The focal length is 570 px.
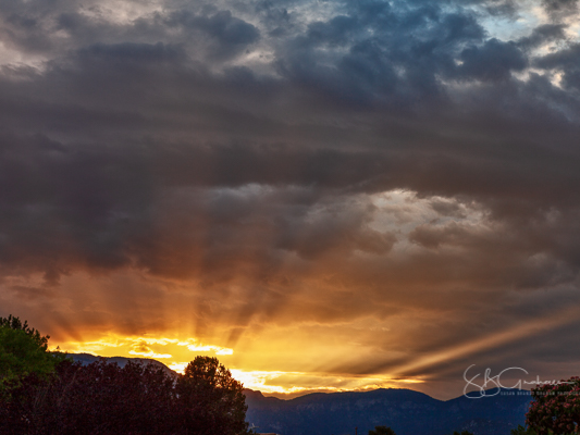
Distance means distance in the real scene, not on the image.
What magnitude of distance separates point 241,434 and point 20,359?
3102cm

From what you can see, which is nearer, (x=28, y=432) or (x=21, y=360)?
(x=28, y=432)

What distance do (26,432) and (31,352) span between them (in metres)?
35.6

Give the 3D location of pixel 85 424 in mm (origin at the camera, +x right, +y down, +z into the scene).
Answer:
(-10540, 10661, 28924)

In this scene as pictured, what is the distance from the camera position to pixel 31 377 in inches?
1537

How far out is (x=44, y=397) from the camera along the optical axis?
2938cm

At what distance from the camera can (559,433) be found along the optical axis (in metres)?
39.8

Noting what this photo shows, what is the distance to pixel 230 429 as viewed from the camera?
41.5 metres

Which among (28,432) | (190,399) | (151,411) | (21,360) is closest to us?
(28,432)

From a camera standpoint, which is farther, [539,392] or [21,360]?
[21,360]

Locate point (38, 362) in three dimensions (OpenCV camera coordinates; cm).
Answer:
(-2640, 1522, 5887)

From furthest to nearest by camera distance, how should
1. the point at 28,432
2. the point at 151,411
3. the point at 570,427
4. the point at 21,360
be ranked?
the point at 21,360 → the point at 570,427 → the point at 151,411 → the point at 28,432

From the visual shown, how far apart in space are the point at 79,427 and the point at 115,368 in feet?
45.9

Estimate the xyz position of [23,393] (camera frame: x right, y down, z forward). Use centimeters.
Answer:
(-1687, 1110, 3545)

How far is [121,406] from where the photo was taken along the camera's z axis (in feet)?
102

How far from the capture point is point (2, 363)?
53785 millimetres

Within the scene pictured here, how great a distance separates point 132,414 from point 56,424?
5237 mm

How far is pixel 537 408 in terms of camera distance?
42.2 m

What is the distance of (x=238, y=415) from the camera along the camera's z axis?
75.6 m

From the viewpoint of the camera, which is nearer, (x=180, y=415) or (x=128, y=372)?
(x=180, y=415)

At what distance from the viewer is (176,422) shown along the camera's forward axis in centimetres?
3557

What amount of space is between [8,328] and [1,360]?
7468 mm

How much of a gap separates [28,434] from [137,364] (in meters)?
23.5
